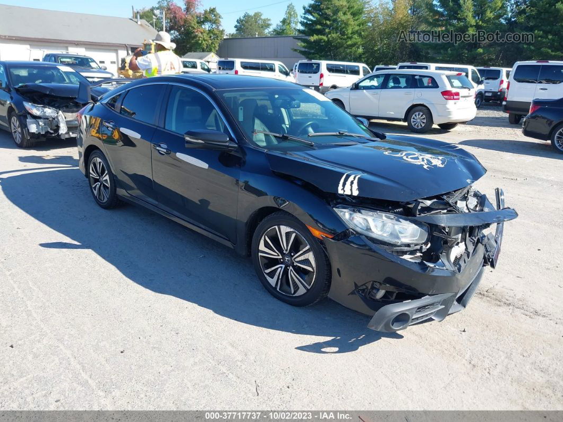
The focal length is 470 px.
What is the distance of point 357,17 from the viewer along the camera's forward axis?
42750 millimetres

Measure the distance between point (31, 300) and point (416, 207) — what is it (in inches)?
121

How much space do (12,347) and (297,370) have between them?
1924 millimetres

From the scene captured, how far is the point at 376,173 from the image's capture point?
3441 mm

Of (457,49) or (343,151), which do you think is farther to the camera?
(457,49)

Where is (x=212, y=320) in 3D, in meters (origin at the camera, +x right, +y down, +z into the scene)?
(-0.52, 0.83, 3.57)

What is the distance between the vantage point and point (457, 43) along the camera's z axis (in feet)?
112

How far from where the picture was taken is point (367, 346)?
331 cm

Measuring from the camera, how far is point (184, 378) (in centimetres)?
293

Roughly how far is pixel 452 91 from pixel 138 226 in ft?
34.1

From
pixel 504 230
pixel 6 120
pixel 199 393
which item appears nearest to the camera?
pixel 199 393

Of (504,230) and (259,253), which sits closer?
(259,253)

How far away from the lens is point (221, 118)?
424 centimetres

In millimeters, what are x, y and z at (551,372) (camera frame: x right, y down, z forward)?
(1734, 1039, 3035)

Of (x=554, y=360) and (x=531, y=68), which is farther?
(x=531, y=68)

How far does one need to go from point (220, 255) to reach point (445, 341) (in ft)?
7.54

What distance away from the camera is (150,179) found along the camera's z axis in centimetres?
493

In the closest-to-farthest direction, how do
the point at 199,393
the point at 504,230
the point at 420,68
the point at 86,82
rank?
the point at 199,393 < the point at 504,230 < the point at 86,82 < the point at 420,68

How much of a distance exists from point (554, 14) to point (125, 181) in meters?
32.8

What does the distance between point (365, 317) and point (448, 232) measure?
3.07 feet

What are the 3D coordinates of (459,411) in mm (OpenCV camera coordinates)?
(1021, 1147, 2703)

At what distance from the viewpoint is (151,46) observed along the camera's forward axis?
332 inches

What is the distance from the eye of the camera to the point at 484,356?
3.19 metres
